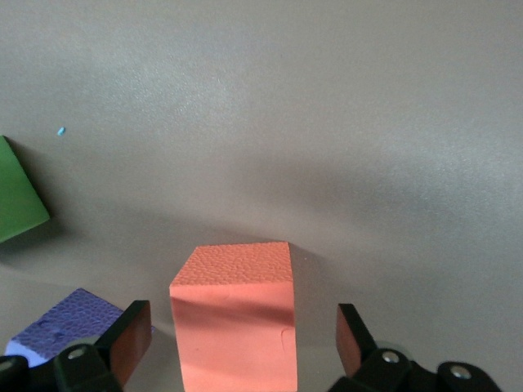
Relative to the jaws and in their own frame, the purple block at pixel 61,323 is 10.8 cm to the left, 1.2 cm down and 1.7 cm forward.
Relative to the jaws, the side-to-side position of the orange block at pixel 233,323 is 0.4 cm to the left.
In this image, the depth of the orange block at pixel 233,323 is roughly 14.7 cm.
